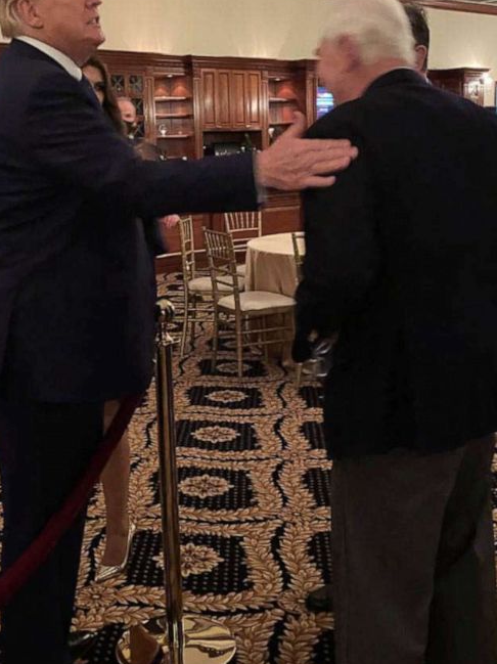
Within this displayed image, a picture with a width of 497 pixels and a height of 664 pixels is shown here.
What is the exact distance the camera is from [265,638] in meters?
2.36

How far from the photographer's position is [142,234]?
1915mm

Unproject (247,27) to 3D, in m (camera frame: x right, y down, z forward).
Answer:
(0.00, -4.42, 11.73)

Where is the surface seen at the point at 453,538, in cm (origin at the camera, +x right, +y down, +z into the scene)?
(41, 41, 171)

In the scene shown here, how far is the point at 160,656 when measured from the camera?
219cm

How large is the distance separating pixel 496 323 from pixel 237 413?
297 cm

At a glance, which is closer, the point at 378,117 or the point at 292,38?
the point at 378,117

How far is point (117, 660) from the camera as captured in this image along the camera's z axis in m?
2.25

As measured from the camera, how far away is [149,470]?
3.58 m

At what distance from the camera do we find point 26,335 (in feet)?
5.37

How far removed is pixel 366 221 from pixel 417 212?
89 mm

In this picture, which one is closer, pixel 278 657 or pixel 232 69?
pixel 278 657

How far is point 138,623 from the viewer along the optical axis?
2.39 meters

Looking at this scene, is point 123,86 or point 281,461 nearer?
point 281,461

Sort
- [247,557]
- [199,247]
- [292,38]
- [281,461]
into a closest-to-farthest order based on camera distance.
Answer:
[247,557]
[281,461]
[199,247]
[292,38]

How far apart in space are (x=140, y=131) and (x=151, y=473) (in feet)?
26.5

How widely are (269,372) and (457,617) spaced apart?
11.4 feet

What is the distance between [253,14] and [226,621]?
10773 mm

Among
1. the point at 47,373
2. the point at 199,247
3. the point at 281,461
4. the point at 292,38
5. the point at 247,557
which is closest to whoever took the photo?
the point at 47,373

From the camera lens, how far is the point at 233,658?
2271 millimetres

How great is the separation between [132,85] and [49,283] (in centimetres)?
953

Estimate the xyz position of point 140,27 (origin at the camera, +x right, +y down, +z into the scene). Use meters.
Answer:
(-1.44, -4.07, 10.75)

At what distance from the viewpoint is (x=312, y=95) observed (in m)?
12.1
